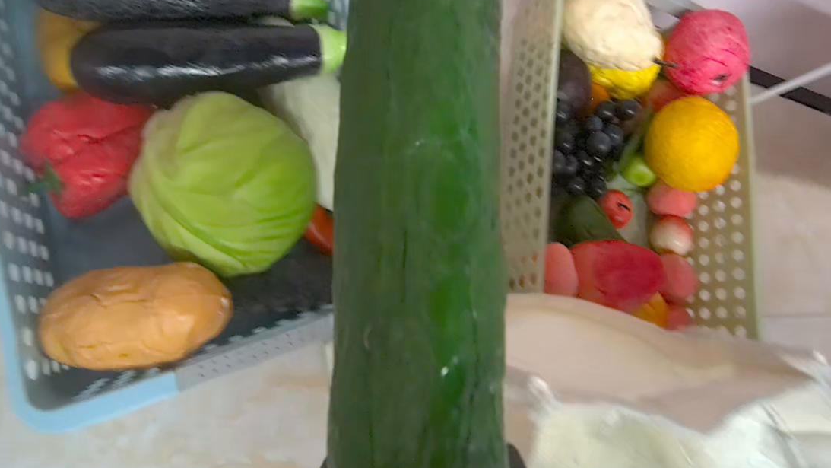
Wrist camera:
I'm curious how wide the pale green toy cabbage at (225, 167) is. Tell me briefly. Around 93 millimeters, I'd say.
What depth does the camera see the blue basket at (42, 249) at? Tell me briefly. Maybe 291 millimeters.
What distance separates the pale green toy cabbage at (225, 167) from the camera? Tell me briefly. Roughly 257 millimeters.
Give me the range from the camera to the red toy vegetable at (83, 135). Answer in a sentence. I'd estimate 277 millimeters.
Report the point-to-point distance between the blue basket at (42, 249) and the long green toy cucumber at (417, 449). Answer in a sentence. It comes to 305 millimeters.
